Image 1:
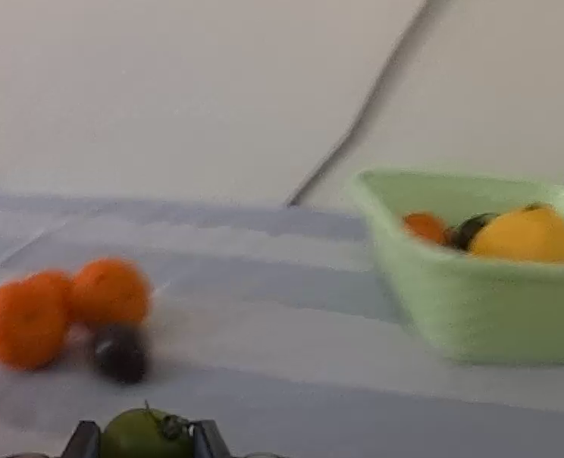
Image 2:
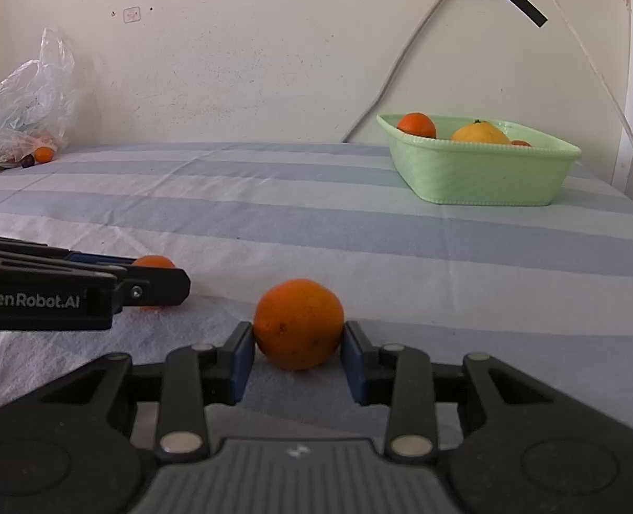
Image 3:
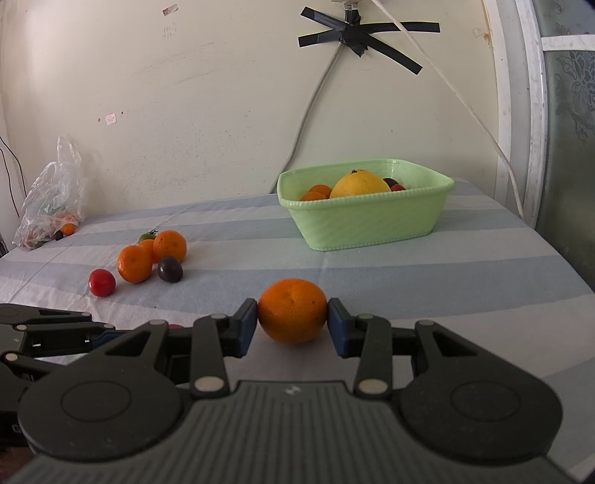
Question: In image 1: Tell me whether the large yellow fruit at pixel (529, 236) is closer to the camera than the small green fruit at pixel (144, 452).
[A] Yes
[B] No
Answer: B

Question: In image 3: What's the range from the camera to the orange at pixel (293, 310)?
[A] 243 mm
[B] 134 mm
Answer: B

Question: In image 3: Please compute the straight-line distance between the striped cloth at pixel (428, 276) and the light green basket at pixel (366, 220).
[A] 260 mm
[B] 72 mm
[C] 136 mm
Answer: B

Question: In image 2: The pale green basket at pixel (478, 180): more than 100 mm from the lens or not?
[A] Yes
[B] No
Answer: A

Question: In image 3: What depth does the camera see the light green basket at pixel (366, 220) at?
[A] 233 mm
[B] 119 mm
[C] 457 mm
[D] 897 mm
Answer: A

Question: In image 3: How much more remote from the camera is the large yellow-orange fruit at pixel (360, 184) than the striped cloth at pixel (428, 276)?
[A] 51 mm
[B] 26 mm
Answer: A

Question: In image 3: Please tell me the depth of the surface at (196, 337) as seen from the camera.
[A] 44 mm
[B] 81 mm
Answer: B

